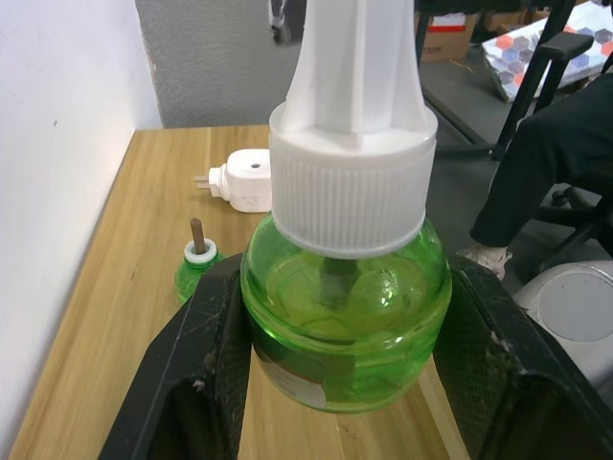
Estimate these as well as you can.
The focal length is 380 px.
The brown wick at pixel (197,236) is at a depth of 241 mm.
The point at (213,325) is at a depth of 63 mm.
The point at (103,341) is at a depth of 252 mm.
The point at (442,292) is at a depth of 71 mm.
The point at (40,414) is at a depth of 216 mm.
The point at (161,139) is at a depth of 481 mm.
